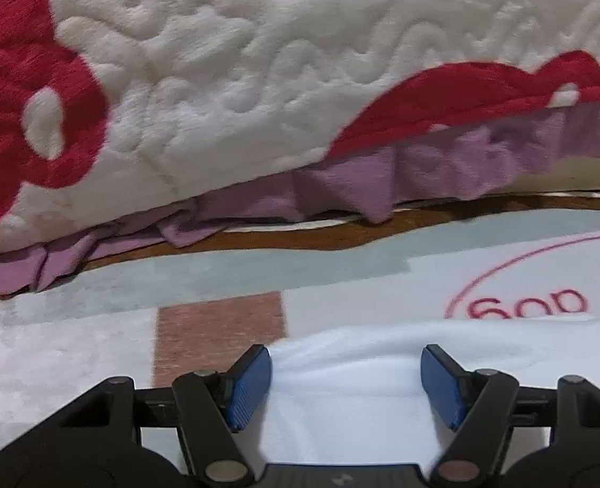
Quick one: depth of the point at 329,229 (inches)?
About 9.5 in.
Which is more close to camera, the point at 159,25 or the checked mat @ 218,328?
The point at 159,25.
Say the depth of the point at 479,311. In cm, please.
About 19.2 cm.
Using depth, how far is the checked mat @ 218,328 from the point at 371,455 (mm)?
About 97 mm.
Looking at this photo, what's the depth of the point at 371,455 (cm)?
About 14.4 cm.
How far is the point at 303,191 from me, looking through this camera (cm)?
About 23.3 cm.
